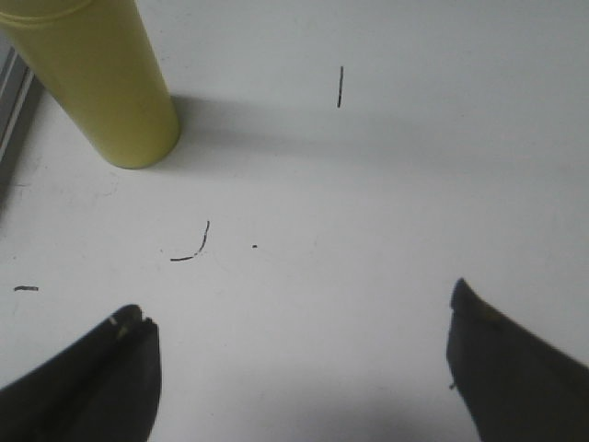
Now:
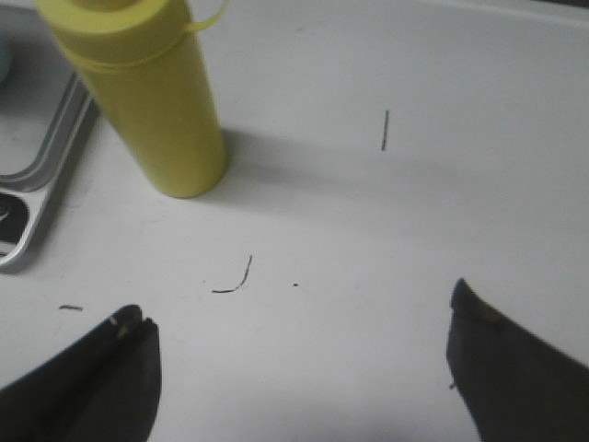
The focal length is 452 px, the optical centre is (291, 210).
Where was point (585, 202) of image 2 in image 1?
[541, 144]
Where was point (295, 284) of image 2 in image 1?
[255, 246]
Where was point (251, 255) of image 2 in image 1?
[208, 220]
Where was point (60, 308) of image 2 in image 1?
[15, 289]
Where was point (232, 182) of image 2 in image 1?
[186, 150]
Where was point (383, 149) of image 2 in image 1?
[339, 106]
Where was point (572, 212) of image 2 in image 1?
[529, 155]
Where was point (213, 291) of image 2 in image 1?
[171, 259]
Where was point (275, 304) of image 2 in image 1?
[237, 267]
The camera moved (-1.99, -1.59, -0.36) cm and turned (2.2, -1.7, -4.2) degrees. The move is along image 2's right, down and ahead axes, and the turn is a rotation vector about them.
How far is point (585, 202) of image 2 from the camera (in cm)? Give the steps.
In image 1: (541, 144)
Lens distortion: small
Without the rotation = (541, 144) rotated by (-2.2, 1.7, 4.2) degrees = (561, 180)
Parallax in x = 561 − 585 = -24 px
Pixels from centre = 561 − 291 = 270 px
Depth = (focal length × move right − pixels from centre × move ahead) / parallax = (452 × (-1.99) − 270 × (-0.36)) / (-24) = (-899.48 − (-97.2)) / (-24) = -802.28 / (-24) = 33.4 cm
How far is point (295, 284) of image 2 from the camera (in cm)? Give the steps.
In image 1: (255, 246)
Lens distortion: small
Without the rotation = (255, 246) rotated by (-2.2, 1.7, 4.2) degrees = (265, 261)
Parallax in x = 265 − 295 = -30 px
Pixels from centre = 265 − 291 = -26 px
Depth = (focal length × move right − pixels from centre × move ahead) / parallax = (452 × (-1.99) − (-26) × (-0.36)) / (-30) = (-899.48 − 9.36) / (-30) = -908.84 / (-30) = 30.3 cm
